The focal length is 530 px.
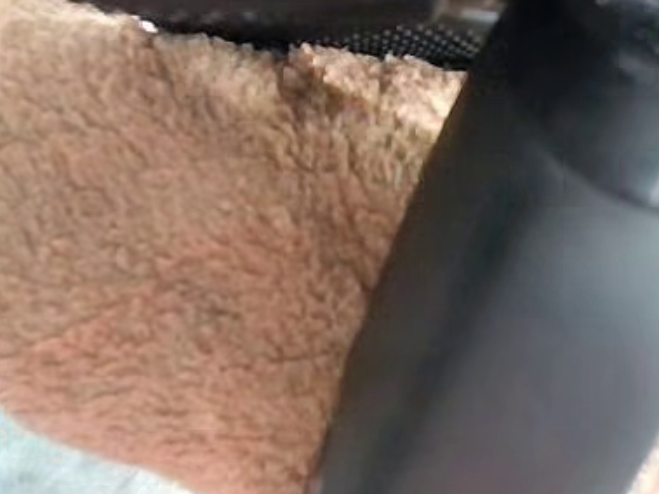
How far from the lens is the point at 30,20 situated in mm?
81

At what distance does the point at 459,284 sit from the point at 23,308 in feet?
0.215

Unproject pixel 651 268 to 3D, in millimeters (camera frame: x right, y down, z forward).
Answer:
(36, 2, 57)

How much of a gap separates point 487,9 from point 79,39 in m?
0.059

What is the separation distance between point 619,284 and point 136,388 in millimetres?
69

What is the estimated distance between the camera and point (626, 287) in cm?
5.9

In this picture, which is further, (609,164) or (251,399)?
(251,399)

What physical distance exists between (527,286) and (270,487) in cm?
5.3

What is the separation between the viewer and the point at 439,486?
7.2 cm

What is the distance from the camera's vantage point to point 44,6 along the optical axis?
0.266 feet

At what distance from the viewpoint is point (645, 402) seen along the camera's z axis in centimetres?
6.2

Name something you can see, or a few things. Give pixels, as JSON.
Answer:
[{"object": "cloth", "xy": [134, 284]}]

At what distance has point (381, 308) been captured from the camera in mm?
74

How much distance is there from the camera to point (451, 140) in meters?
0.064

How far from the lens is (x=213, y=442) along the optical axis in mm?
86

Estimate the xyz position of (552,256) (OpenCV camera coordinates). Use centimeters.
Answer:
(2.6, 0.1, 6.0)

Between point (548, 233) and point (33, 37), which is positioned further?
point (33, 37)

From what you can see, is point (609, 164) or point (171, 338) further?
point (171, 338)
